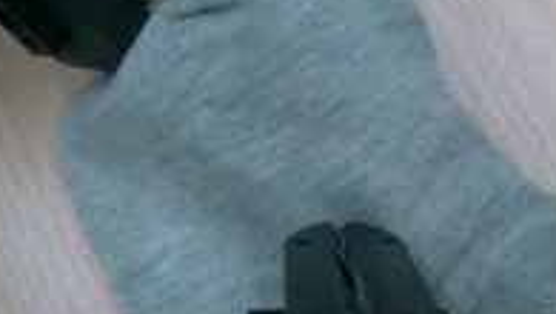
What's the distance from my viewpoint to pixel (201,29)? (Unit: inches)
roughly 4 inches
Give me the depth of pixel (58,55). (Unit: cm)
roughly 11 centimetres
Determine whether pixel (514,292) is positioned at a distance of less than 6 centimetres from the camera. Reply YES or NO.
NO
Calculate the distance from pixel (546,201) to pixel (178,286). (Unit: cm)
roughly 6 centimetres
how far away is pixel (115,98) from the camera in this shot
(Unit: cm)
roughly 10 centimetres
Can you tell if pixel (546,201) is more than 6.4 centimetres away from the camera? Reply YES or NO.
YES
